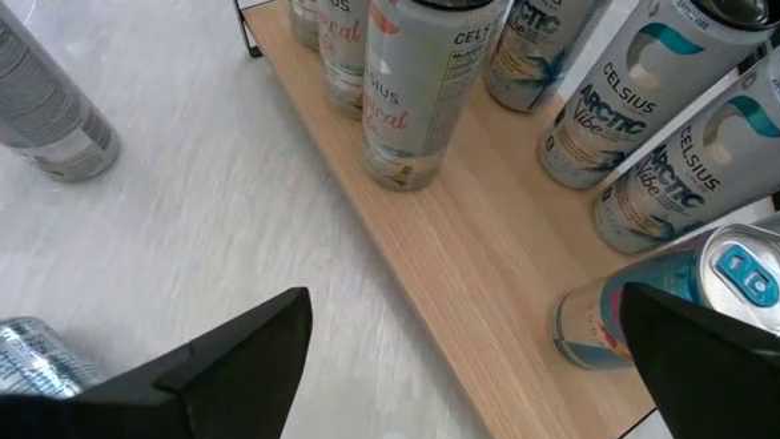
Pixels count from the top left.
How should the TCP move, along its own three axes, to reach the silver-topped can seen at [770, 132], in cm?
right 14.0 centimeters, up 3.3 centimeters, forward 9.5 centimeters
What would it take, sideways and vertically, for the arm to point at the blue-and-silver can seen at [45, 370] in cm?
left 21.5 centimeters, down 9.3 centimeters
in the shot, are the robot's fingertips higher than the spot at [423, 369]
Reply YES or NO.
YES
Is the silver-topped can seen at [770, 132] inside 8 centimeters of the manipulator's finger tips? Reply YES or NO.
NO
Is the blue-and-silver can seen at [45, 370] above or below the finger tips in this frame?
below
